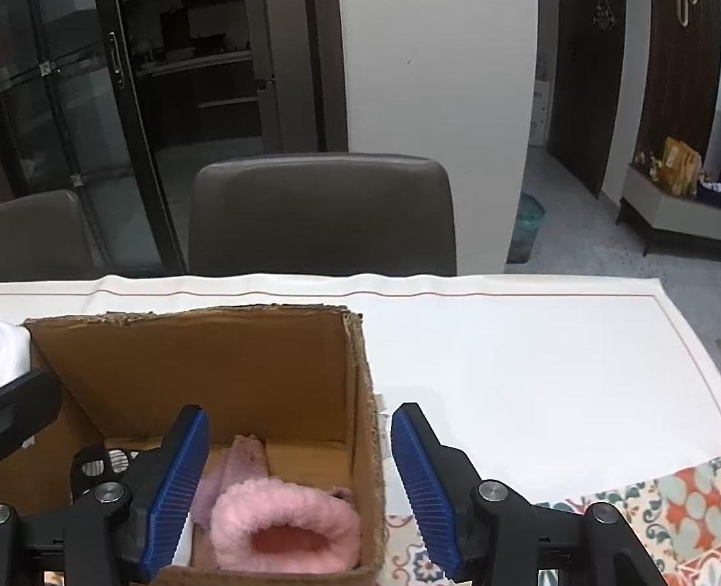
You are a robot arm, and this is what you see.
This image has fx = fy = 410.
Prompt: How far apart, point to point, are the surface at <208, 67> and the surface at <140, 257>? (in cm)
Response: The distance is about 193.2cm.

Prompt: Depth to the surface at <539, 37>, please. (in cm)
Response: About 267.8cm from the camera.

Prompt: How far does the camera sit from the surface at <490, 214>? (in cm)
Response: The surface at <490, 214> sits about 136.2cm away.

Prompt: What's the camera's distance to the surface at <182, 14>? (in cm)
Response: Roughly 260.9cm.

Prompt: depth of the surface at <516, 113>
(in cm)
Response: Roughly 112.9cm.

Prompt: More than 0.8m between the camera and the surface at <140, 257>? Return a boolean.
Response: true

